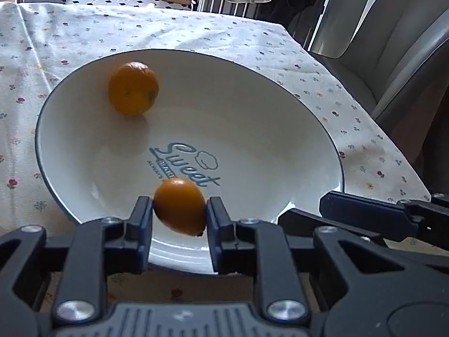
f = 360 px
To get to the white plate near column 224, row 125, must the small orange near column 133, row 86 move right or left in the picture?
Answer:
right
Suppose the fingers open to 2 inches. Is the small orange near column 133, row 86 narrow enough to slip between them? True or false?
Answer:
True.
